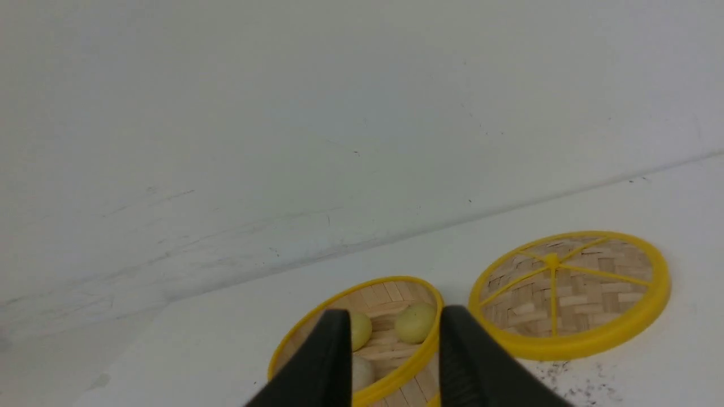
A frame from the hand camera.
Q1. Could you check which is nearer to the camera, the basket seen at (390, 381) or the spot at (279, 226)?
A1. The basket seen at (390, 381).

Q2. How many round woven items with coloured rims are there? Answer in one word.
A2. Two

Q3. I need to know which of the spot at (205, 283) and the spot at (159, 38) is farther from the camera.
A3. The spot at (205, 283).

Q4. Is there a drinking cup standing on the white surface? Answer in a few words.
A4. No, there's no cup in view.

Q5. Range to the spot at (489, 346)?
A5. 96 mm.

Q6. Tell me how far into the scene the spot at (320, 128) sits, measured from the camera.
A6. 872 mm.

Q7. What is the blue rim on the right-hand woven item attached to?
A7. The rim is yellow, not blue; it's around a woven base.

